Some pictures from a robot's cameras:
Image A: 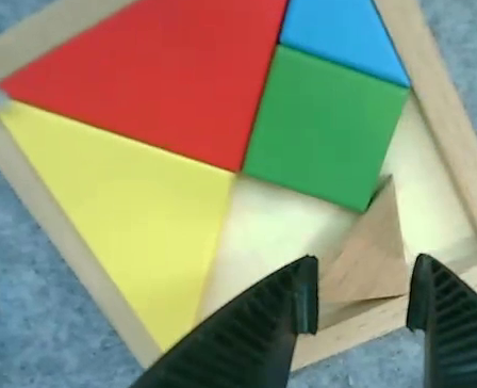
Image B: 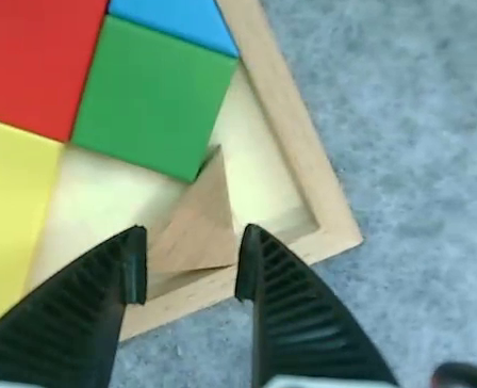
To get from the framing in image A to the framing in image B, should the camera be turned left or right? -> right
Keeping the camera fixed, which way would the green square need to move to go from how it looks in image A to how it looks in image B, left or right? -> left
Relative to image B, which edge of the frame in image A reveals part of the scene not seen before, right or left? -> left
